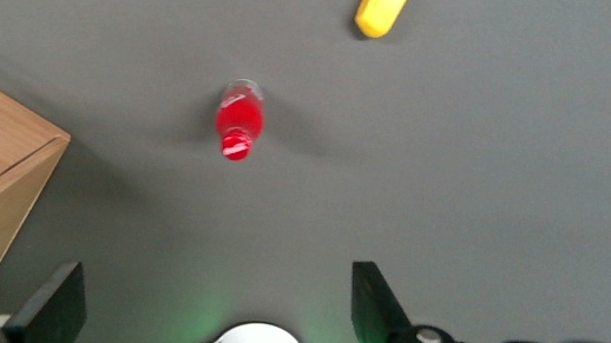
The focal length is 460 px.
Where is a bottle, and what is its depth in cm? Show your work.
Position in the image: (240, 120)
Edge pixels: (216, 120), (263, 120)
Size in the image = 263 - 216 = 47 px
Actual size ≈ 5.1 cm
Depth = focal length * actual size / size in the image = 460 * 5.1 / 47 = 49.9 cm
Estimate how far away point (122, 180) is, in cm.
63.0
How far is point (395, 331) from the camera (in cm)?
10.3
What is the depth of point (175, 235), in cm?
65.1
